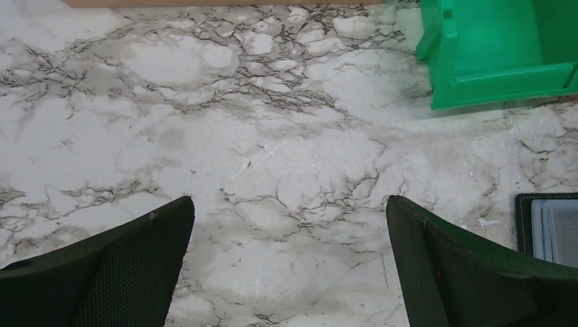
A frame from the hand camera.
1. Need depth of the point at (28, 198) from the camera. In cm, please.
34.8
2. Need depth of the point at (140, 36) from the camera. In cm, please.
34.2
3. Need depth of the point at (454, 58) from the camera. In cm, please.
23.4
